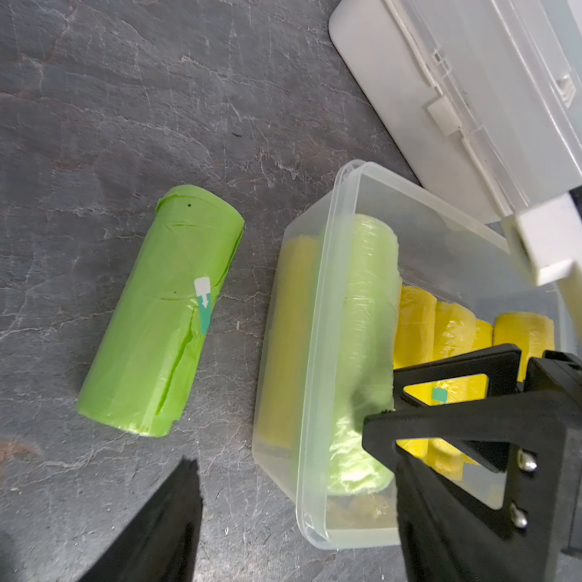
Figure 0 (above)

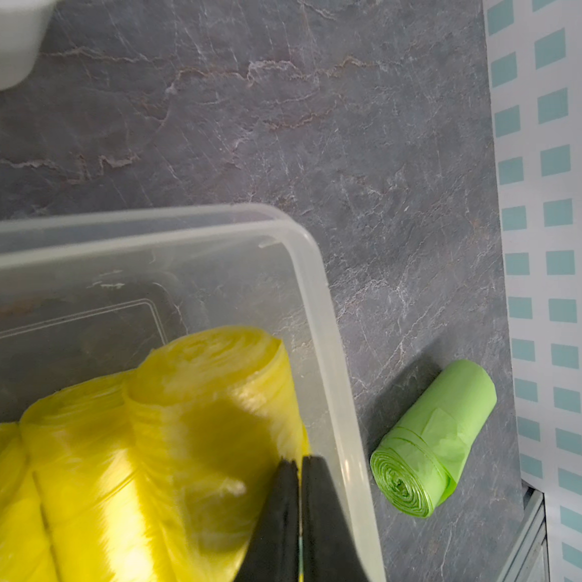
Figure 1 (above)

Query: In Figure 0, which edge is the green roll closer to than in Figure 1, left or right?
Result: left
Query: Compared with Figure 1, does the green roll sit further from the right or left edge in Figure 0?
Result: right
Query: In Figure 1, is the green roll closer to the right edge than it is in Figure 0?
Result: yes
